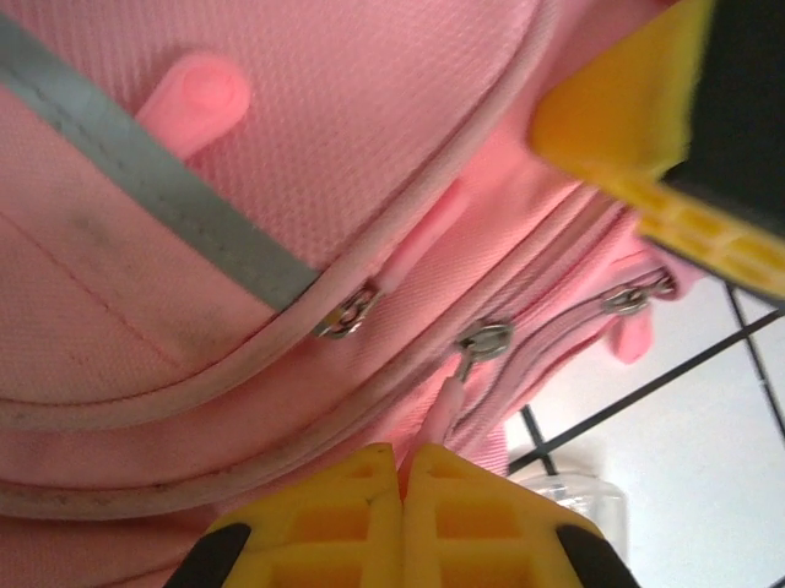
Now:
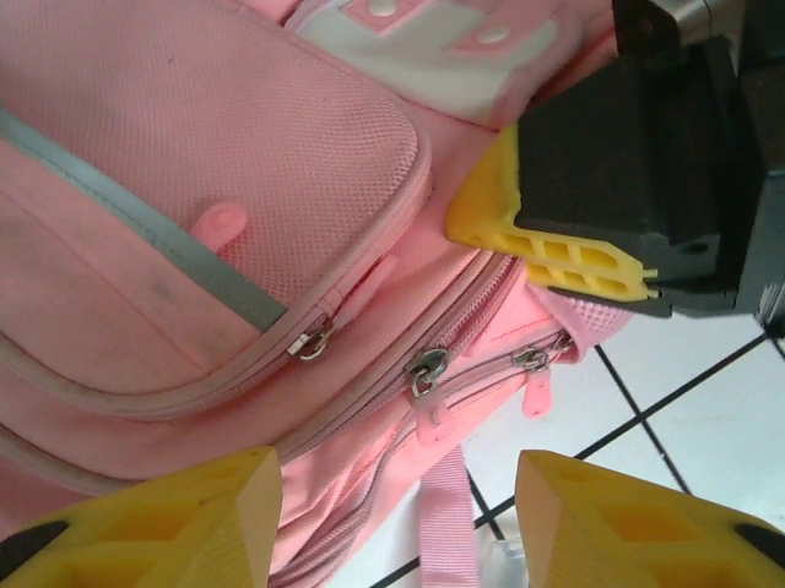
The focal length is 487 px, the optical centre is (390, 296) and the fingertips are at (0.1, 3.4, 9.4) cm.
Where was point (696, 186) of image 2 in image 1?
out of view
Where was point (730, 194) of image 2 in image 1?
out of view
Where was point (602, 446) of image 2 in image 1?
[692, 367]
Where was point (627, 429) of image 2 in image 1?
[725, 347]
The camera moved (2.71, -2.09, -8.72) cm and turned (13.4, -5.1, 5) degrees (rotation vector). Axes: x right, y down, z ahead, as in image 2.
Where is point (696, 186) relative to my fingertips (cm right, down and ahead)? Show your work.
Match in image 1: out of view, so can't triangulate
Estimated depth ≈ 11.1 cm
Right of the camera = (x - centre x) × depth / focal length = (696 - 390) × 11.1 / 487 = 7.0 cm
Down from the camera = (y - centre y) × depth / focal length = (186 - 296) × 11.1 / 487 = -2.5 cm
Offset = (right, down, depth) - fingertips = (7.0, -2.5, 11.1) - (0.1, 3.4, 9.4) = (6.9, -5.9, 1.7) cm
Would the fingertips close on that exact spot? no
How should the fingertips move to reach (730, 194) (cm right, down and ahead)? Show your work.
Match in image 1: out of view, so can't triangulate
Estimated depth ≈ 10.4 cm
Right of the camera = (x - centre x) × depth / focal length = (730 - 390) × 10.4 / 487 = 7.3 cm
Down from the camera = (y - centre y) × depth / focal length = (194 - 296) × 10.4 / 487 = -2.2 cm
Offset = (right, down, depth) - fingertips = (7.3, -2.2, 10.4) - (0.1, 3.4, 9.4) = (7.2, -5.6, 1.0) cm
Would the fingertips close on that exact spot? no
